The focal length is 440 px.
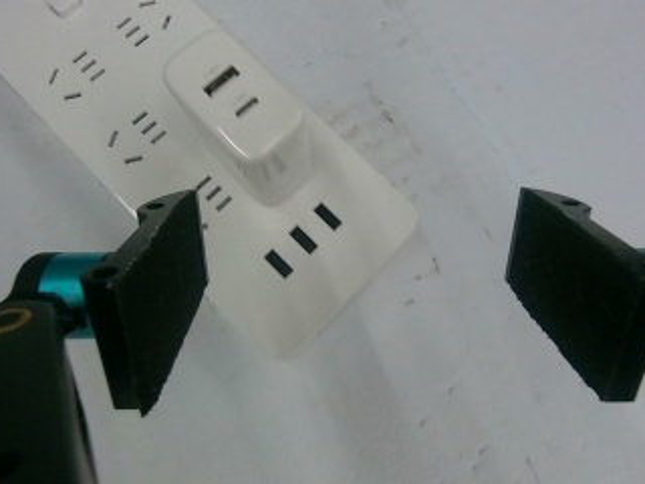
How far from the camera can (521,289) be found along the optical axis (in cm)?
10.6

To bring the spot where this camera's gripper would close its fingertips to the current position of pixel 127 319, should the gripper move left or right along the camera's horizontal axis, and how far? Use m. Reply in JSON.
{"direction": "left", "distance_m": 0.041}

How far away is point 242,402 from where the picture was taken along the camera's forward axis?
192 mm

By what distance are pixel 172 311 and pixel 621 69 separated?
26.3cm

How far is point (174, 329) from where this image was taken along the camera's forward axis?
0.297 feet

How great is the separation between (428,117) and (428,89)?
0.016 meters

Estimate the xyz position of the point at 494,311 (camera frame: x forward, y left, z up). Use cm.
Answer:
(20.4, -8.0, -3.2)

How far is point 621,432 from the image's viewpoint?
0.193m

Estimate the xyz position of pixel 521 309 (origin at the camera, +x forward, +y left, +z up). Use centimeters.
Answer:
(20.4, -9.3, -3.2)

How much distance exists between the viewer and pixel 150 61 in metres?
0.195

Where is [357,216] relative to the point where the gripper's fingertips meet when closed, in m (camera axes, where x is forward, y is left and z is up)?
(0.068, -0.006, 0.017)

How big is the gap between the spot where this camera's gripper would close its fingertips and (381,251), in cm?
6.7

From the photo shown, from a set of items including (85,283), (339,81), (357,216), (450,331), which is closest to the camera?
(85,283)

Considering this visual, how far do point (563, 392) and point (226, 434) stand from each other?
5.94 inches

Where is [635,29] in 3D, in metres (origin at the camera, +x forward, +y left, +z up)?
(0.240, -0.173, 0.118)

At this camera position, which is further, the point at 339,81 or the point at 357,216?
the point at 339,81

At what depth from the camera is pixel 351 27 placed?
0.236 metres

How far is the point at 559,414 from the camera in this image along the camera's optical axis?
0.194 meters

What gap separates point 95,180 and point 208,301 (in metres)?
0.083

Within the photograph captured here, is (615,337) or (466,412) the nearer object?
(615,337)

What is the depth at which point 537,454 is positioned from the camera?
0.190 metres

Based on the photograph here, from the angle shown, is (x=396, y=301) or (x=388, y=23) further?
(x=388, y=23)

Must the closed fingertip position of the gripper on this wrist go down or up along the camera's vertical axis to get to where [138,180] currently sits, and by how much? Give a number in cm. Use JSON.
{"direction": "up", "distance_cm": 3.2}

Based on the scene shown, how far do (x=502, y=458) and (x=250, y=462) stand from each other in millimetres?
109

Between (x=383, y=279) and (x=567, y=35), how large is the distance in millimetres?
171

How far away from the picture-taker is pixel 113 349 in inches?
2.86

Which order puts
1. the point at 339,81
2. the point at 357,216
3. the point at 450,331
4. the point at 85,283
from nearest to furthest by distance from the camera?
the point at 85,283, the point at 357,216, the point at 450,331, the point at 339,81
